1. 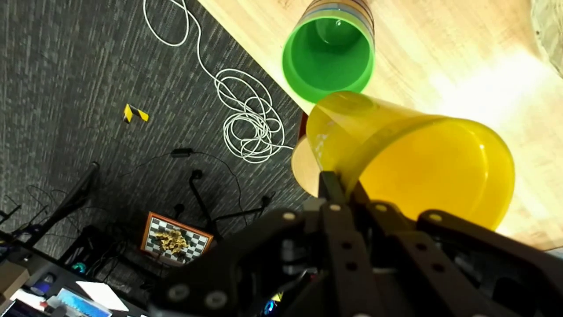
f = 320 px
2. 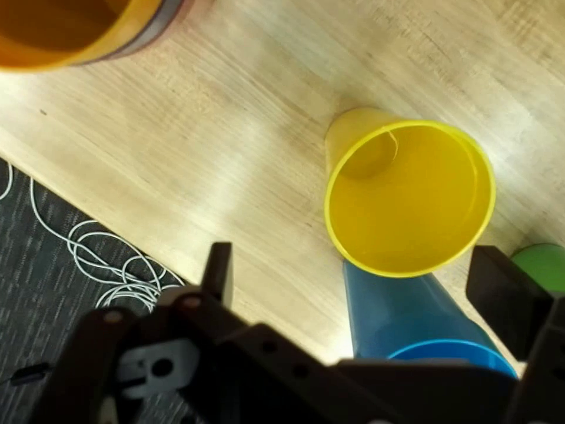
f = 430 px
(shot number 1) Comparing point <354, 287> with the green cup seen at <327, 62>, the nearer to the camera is point <354, 287>.
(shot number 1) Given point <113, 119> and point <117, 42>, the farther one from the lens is point <113, 119>.
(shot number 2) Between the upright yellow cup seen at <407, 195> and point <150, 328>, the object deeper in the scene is the upright yellow cup seen at <407, 195>.
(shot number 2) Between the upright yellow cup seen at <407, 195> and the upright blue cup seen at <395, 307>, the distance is 0.08 metres.
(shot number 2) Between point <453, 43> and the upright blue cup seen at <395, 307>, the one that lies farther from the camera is point <453, 43>.
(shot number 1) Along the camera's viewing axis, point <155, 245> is 1.94 metres out.
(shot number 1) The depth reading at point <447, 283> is 0.08 metres.
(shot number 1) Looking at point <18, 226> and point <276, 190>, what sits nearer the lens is point <276, 190>.
